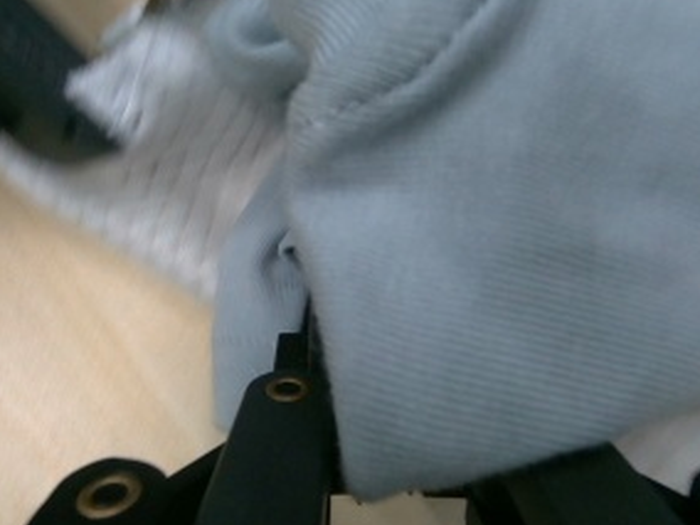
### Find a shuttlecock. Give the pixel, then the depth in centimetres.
no shuttlecock in this image

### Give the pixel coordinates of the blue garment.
(563, 188)

